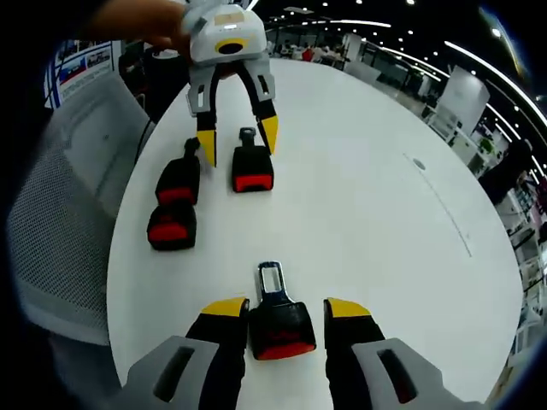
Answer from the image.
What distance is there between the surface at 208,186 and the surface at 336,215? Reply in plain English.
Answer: About 17.3 centimetres apart.
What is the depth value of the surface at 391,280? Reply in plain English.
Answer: Estimated at 17.8 centimetres.
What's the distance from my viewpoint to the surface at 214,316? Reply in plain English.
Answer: Somewhere near 7.7 centimetres.
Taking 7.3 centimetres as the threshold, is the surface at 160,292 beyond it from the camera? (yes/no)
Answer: Yes
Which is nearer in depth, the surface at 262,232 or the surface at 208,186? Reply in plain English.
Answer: The surface at 262,232 is in front.
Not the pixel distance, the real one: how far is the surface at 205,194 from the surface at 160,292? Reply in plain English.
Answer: Around 13.5 centimetres, point to point.
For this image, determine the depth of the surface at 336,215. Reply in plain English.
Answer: Estimated at 22.6 centimetres.
